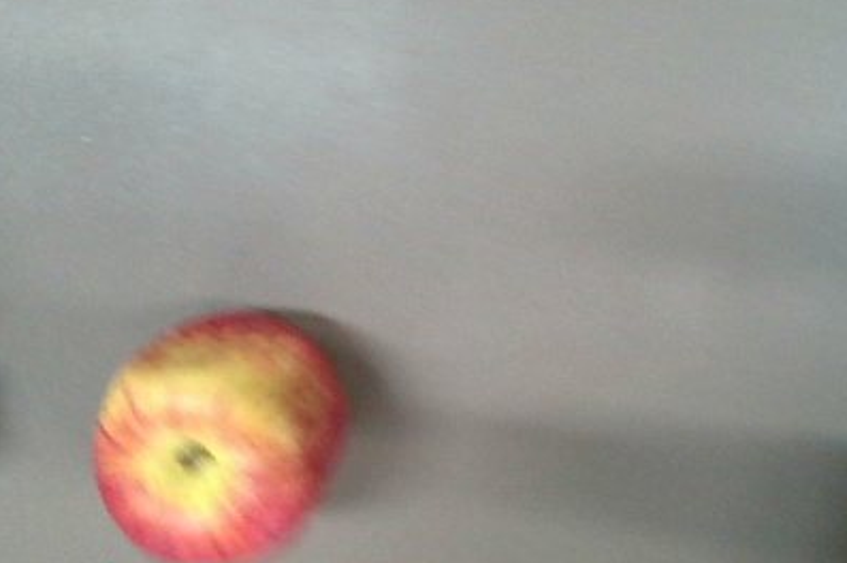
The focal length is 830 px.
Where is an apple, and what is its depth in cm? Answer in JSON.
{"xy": [220, 436], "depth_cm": 22.7}
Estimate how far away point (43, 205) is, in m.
0.288
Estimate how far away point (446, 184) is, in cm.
26.4
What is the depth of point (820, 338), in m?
0.254
